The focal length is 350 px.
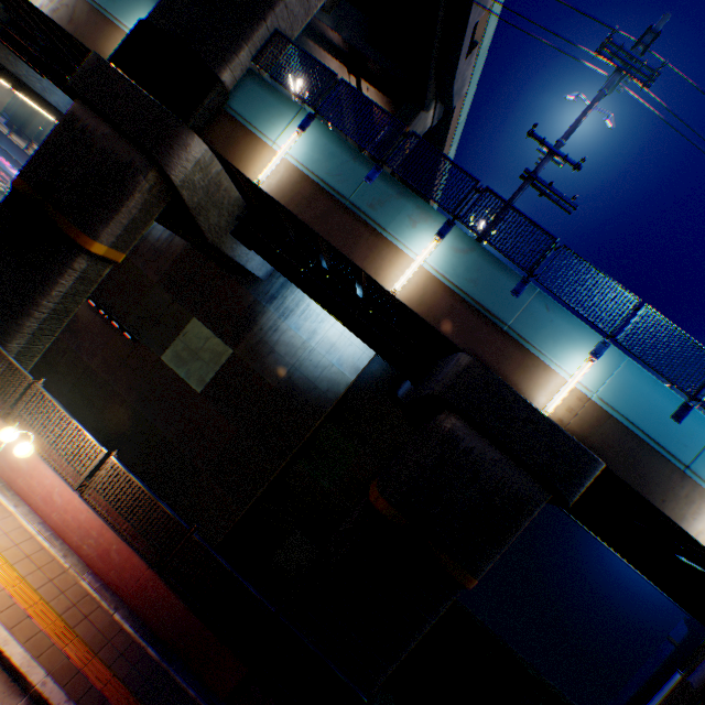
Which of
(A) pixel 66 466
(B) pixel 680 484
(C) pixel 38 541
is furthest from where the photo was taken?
(B) pixel 680 484

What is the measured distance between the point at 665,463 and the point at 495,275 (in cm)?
641

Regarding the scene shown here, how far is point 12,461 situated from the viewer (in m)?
8.10

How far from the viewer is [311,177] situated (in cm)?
1012

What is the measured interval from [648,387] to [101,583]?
13782mm

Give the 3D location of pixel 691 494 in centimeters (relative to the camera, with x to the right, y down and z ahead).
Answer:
(853, 356, 888)

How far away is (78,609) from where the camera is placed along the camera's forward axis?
7.05 meters

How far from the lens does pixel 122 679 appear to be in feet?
21.7

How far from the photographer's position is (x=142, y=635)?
746 cm

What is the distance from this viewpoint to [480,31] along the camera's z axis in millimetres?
20844

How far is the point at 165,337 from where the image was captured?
1970 centimetres

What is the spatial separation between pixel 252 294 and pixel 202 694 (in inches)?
629

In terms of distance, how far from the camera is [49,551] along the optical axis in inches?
298

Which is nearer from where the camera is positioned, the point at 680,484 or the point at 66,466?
the point at 66,466

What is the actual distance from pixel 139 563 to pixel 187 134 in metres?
10.8

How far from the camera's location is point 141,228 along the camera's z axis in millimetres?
10992

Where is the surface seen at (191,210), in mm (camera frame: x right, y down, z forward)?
(-5229, -4587, 11422)

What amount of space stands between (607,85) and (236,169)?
35.8 feet

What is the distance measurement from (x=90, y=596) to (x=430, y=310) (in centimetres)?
1013

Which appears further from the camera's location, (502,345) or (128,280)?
(128,280)

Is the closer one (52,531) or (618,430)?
(52,531)

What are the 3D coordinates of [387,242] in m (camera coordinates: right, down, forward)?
(0.97, -3.06, 9.85)

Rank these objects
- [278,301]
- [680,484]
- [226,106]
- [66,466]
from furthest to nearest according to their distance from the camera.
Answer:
[278,301] → [226,106] → [680,484] → [66,466]
